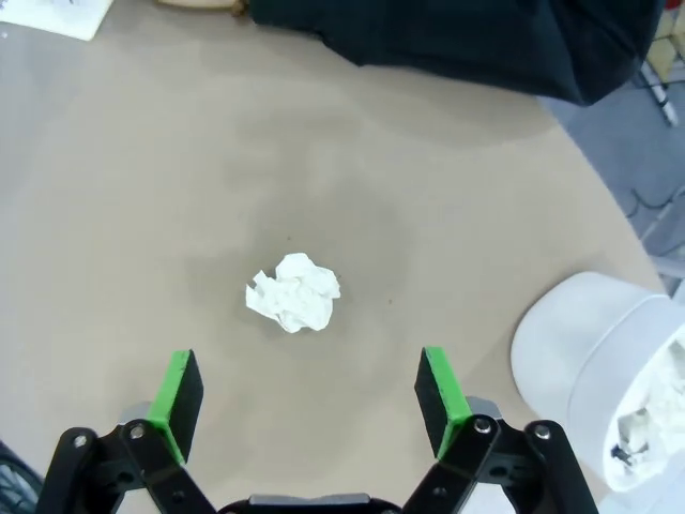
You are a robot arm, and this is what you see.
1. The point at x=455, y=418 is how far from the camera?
98 mm.
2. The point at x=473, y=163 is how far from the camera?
269 mm.
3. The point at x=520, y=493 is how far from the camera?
87 mm.
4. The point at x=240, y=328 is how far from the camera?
273 mm.
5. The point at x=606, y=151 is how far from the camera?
1252 mm.
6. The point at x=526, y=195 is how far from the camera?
280 mm.
